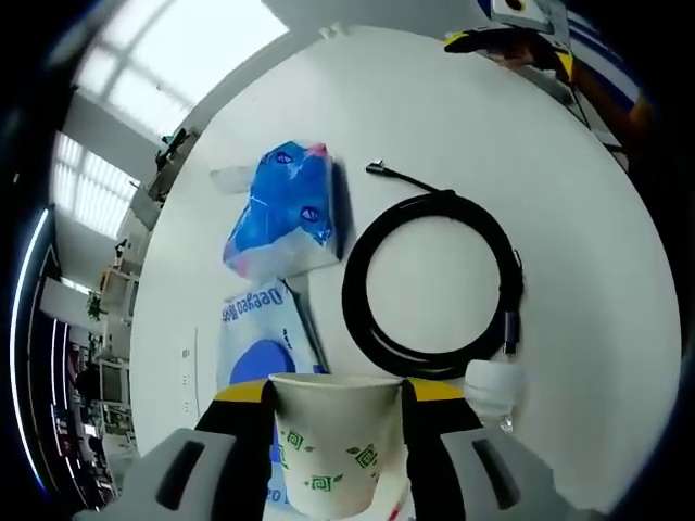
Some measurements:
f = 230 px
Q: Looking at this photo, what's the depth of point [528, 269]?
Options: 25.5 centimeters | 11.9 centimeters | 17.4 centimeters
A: 11.9 centimeters
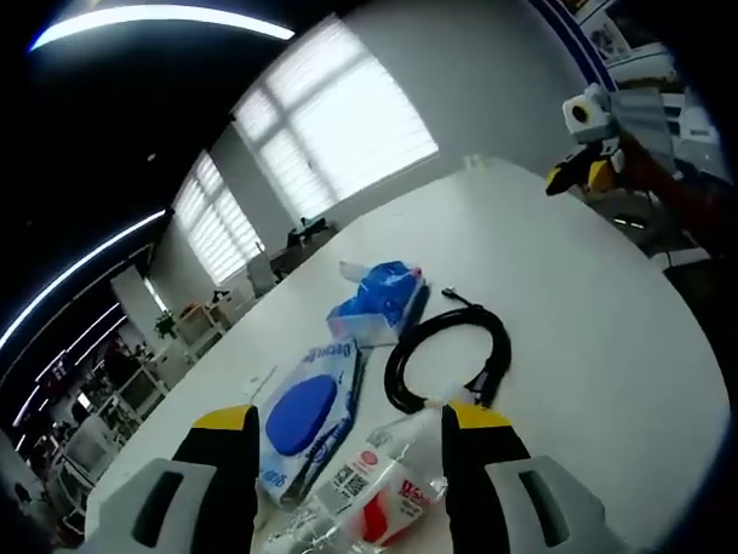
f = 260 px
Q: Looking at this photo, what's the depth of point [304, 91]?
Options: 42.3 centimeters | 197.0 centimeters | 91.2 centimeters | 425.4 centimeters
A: 197.0 centimeters
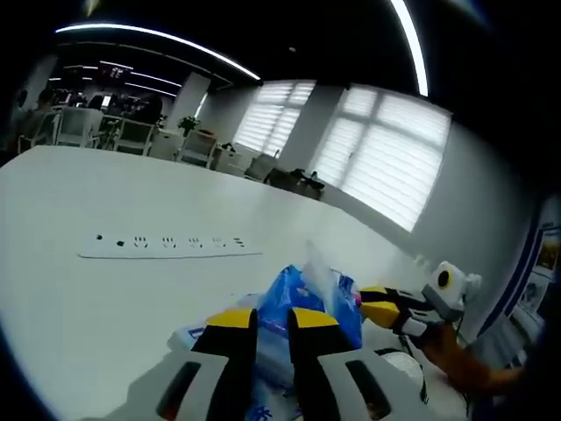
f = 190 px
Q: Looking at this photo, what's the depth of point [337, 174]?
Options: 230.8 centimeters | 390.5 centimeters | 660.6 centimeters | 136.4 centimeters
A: 230.8 centimeters
